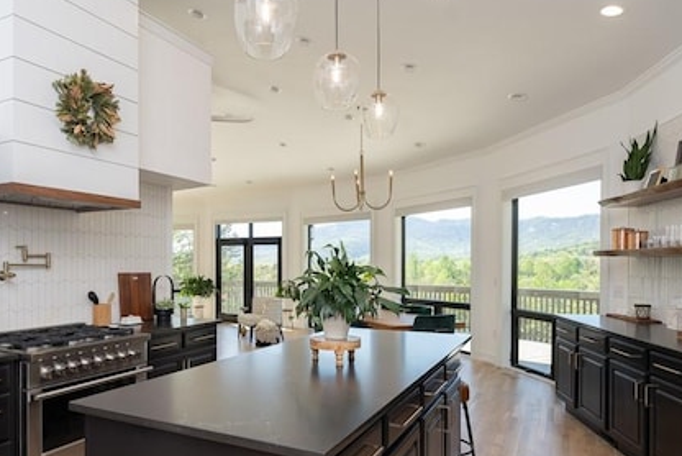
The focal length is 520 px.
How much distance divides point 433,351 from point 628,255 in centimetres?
276

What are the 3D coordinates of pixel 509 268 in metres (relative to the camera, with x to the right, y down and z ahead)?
(2.25, 0.58, 7.36)

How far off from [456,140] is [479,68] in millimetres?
2580

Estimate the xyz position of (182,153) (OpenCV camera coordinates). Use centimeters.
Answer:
(-130, -60, 418)

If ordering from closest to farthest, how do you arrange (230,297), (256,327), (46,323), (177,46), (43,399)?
(43,399) → (46,323) → (177,46) → (256,327) → (230,297)

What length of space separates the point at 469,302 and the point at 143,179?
5.70m

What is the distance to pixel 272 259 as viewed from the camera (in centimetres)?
1173

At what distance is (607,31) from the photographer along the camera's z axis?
170 inches

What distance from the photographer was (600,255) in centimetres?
519

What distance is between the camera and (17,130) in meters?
2.72

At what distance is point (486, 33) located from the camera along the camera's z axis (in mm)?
4283

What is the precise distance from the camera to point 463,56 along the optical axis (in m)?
4.69

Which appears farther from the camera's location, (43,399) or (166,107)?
(166,107)

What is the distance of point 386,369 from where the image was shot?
243cm

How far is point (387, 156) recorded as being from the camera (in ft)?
28.0

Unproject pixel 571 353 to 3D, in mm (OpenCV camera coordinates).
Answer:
(2075, 1163, 4922)

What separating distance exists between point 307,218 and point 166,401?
9.28 m

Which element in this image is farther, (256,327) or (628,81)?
(256,327)

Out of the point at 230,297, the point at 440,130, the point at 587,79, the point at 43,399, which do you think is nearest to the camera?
the point at 43,399

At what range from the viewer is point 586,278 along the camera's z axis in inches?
247

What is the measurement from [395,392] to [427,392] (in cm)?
51

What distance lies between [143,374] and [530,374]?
16.9 feet

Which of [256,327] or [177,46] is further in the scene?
[256,327]
